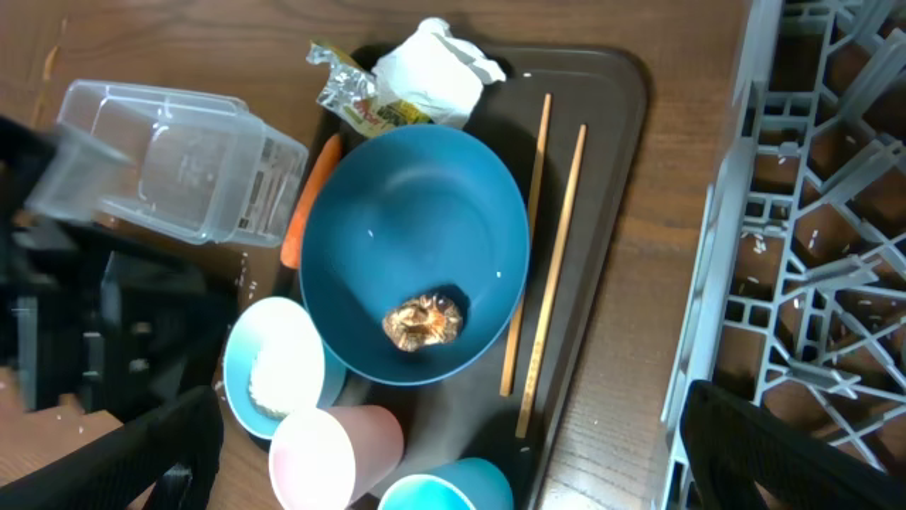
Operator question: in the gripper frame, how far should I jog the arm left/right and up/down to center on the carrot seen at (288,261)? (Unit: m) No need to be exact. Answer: left by 0.16 m / down by 0.12 m
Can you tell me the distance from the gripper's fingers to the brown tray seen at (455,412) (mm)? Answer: approx. 287 mm
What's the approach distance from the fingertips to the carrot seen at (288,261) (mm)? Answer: approx. 322 mm
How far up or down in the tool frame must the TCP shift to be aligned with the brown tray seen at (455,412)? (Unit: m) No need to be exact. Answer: down by 0.20 m
